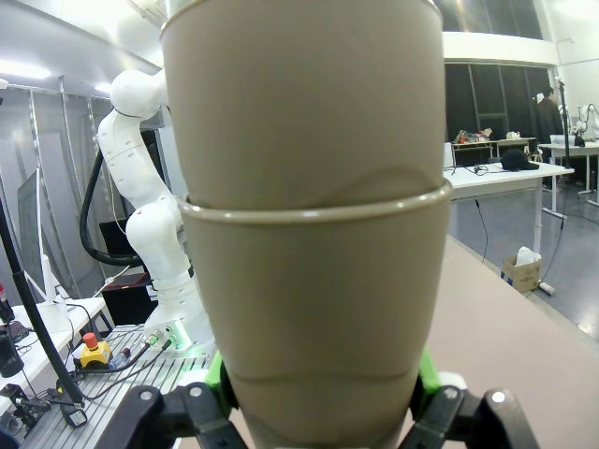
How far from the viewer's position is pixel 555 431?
256 mm

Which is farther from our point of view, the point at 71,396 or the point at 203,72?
the point at 71,396

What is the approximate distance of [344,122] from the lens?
62 millimetres

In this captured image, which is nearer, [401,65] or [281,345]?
[401,65]

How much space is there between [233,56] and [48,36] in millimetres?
3238

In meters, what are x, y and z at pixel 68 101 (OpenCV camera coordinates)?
(-3.045, -1.788, 3.418)

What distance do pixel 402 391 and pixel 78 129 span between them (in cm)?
495.7

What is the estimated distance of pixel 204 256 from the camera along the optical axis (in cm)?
8.2

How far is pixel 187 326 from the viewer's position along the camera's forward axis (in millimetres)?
835

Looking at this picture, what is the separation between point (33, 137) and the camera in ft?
9.00

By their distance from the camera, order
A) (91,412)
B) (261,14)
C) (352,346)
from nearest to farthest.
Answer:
(261,14) → (352,346) → (91,412)

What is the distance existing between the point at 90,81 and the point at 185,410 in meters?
4.71

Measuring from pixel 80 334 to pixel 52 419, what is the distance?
0.44 metres

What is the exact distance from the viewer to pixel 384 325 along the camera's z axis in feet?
0.26

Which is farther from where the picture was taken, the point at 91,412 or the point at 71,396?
the point at 91,412

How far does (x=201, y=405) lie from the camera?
0.09 metres

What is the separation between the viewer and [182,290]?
2.708 feet

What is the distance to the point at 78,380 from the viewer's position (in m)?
0.73

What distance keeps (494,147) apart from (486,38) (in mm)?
2220

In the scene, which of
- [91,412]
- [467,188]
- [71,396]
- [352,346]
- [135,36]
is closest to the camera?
[352,346]

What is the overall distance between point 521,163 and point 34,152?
4464 millimetres

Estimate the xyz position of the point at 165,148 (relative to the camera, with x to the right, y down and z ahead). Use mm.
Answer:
(-2439, -1609, 5599)

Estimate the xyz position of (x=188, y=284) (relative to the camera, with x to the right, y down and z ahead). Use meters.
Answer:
(-0.291, 0.126, 0.839)
